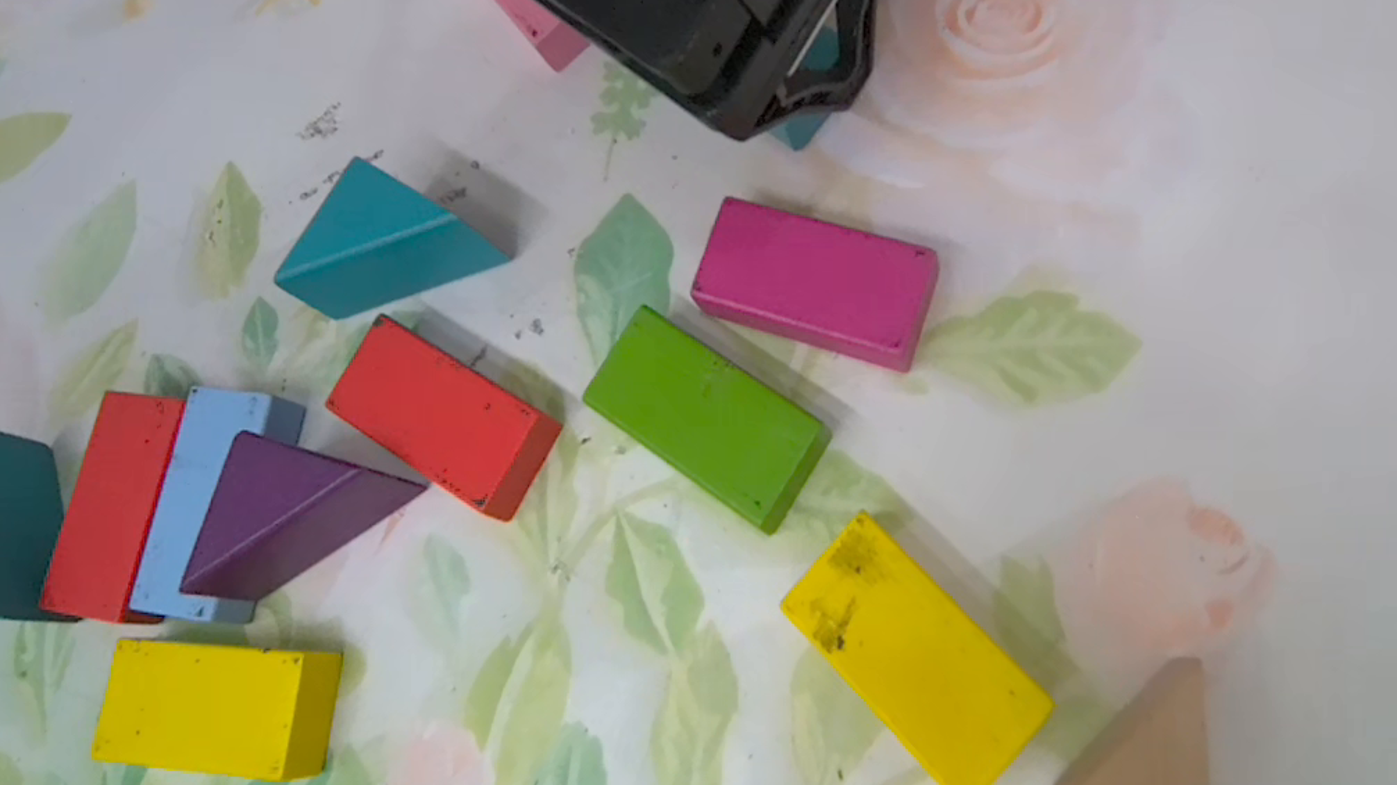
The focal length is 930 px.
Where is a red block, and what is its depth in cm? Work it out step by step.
Position in the image: (411, 399)
Endpoints: (350, 363), (535, 475)
Apparent span = √((535 − 350)² + (475 − 363)²) = 216 px
True span ≈ 6.2 cm
Depth = focal length × true span ÷ apparent span = 930 × 6.2 ÷ 216 = 26.7 cm
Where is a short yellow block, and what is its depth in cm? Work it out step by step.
Position in the image: (227, 712)
Endpoints: (105, 703), (330, 718)
Apparent span = √((330 − 105)² + (718 − 703)²) = 225 px
True span ≈ 6.3 cm
Depth = focal length × true span ÷ apparent span = 930 × 6.3 ÷ 225 = 26.0 cm
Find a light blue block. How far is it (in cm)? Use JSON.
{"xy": [217, 410], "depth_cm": 26.5}
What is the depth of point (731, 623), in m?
0.237
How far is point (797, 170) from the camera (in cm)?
26.6
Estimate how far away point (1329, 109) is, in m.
0.240
